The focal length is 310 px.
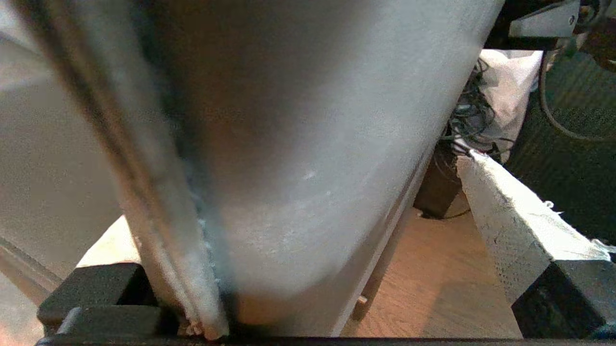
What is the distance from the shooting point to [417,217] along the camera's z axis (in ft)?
3.220

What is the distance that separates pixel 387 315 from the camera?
76.8 centimetres

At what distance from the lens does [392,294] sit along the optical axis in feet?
2.659

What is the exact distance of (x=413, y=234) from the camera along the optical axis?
941 mm

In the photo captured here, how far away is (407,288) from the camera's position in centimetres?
82.8

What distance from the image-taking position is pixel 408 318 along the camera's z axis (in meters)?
0.766

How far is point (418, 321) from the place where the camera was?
0.764 meters
